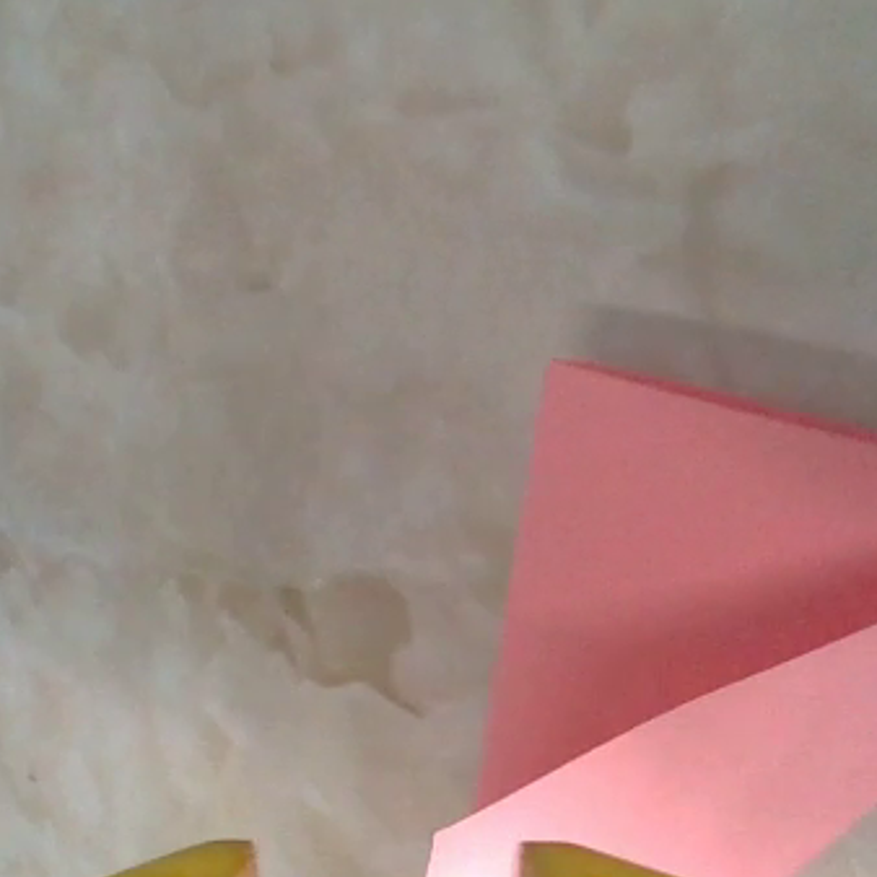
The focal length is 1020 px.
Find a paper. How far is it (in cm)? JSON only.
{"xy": [766, 611], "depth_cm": 15.2}
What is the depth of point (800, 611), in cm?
14.8
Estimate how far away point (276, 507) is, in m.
0.23
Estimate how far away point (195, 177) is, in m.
0.23
